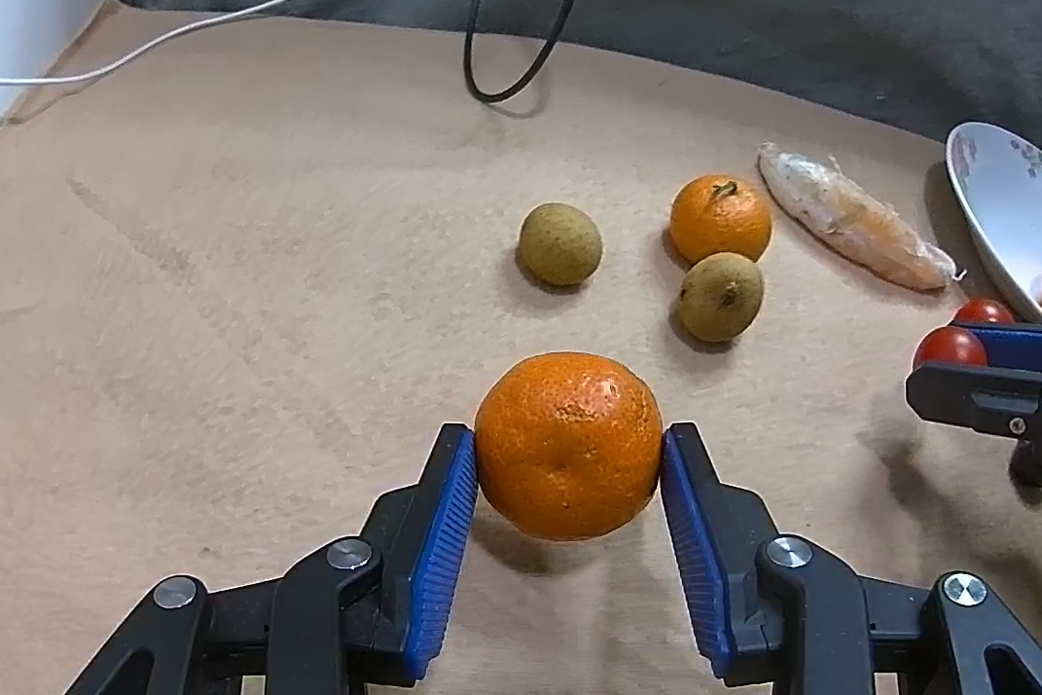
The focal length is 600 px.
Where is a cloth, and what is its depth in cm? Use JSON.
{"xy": [193, 321], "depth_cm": 15.3}
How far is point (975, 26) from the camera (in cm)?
26.8
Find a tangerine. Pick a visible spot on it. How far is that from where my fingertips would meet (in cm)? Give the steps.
Where the fingertips would meet: at (569, 441), depth ≈ 13.1 cm
Tangerine: at (569, 445), depth ≈ 10.7 cm
Forward = object depth − fingertip depth = 10.7 − 13.1 = -2.4 cm
Right of the fingertips ≈ 0.0 cm
Down from the fingertips ≈ -0.6 cm
Distance = √(forward² + right² + down²) = √((-2.4)² + 0.0² + (-0.6)²) = 2.5 cm
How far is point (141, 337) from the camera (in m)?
0.145
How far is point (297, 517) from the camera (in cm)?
12.7
